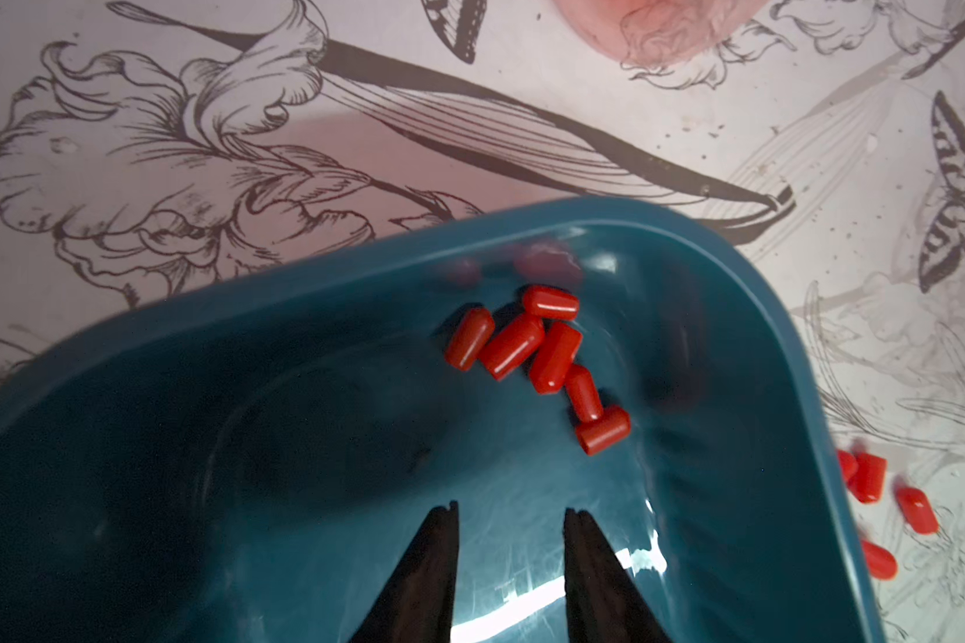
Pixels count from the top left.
Needed: the hand-frame displacement taking the fingertips to the shallow teal plastic storage box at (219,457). Give it in centimetres. Answer: 8.4cm to the left, 0.2cm up and 2.1cm forward in the gripper frame.
